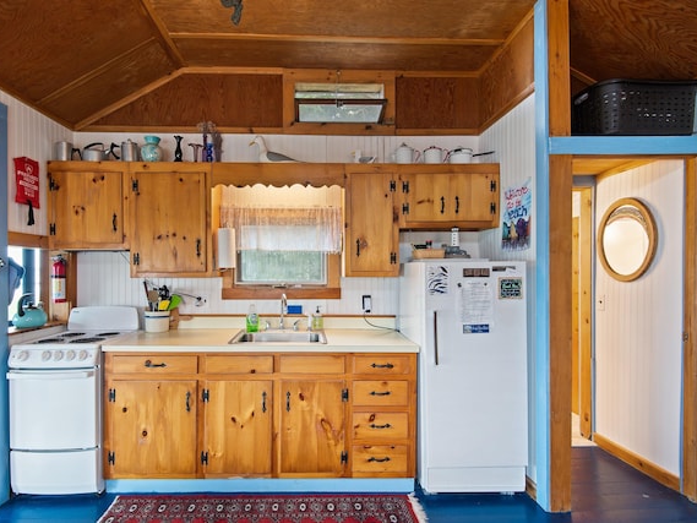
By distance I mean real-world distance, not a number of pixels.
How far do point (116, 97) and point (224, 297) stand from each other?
67.3 inches

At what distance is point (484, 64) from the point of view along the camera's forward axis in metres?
3.29

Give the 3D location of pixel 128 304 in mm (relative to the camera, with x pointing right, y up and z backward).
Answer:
(-1725, -335, -3336)

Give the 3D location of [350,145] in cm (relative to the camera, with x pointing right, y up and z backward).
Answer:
(2, 93, -345)

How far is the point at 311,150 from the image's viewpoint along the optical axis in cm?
342

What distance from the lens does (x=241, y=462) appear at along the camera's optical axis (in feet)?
8.79

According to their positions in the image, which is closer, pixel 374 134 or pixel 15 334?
pixel 15 334

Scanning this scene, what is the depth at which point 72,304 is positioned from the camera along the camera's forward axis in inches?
128

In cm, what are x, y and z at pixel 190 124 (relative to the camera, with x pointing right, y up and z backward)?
(-123, 107, -333)

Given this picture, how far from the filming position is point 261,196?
334 cm

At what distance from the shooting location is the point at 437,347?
8.75 ft

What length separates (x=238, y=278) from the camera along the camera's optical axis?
3.41 m

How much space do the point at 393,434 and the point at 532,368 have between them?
3.10ft

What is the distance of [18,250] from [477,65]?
11.8 feet

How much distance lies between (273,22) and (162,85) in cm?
114

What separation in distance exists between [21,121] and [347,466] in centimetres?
303

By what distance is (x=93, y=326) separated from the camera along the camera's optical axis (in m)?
3.18

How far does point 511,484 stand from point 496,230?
166 cm

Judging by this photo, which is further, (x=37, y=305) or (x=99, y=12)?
(x=37, y=305)

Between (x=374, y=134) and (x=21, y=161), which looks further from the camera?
(x=374, y=134)

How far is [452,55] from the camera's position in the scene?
10.4 feet
